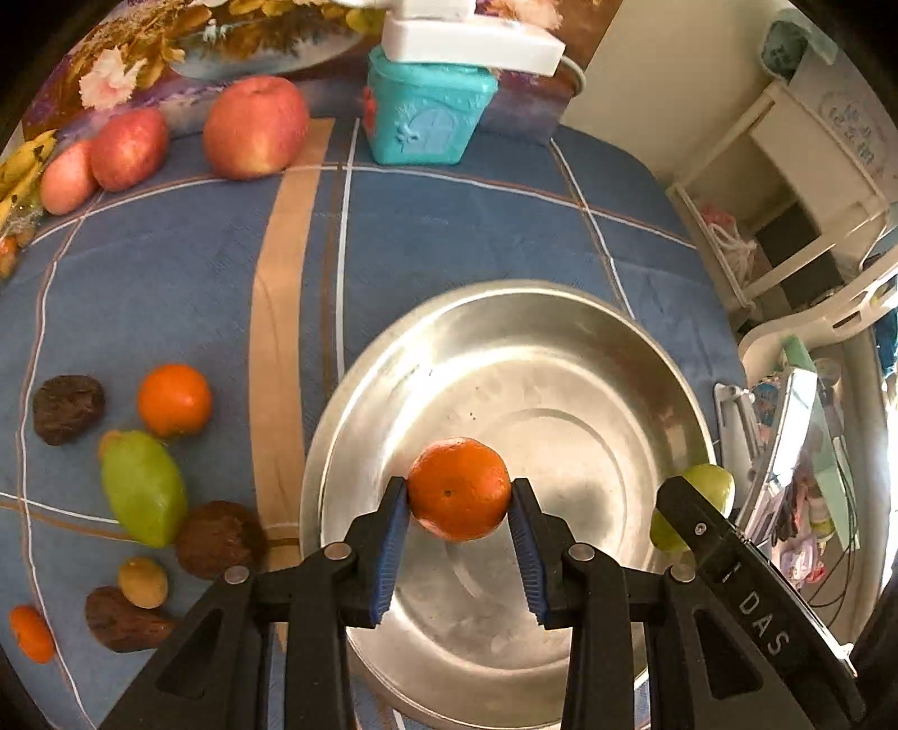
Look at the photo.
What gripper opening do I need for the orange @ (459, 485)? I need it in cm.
3.3 cm, roughly.

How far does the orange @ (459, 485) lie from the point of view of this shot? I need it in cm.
The depth is 10.1 cm.

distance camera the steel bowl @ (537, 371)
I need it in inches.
7.3 in from the camera.

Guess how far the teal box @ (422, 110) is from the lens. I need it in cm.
About 16.3 cm.

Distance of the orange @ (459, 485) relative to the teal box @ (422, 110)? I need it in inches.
It comes to 8.6 in.

